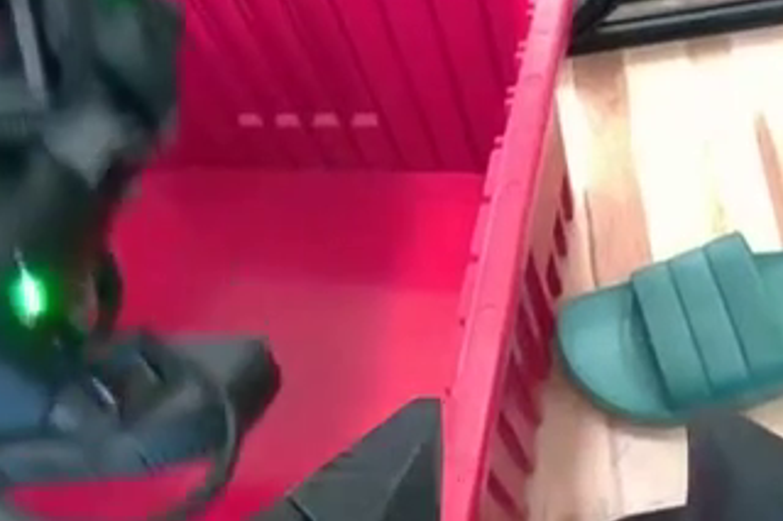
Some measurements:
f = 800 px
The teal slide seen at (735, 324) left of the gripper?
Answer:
no
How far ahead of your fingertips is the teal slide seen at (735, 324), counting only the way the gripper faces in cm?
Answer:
roughly 35.5 centimetres
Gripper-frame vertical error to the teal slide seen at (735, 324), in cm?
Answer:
12.2 centimetres down
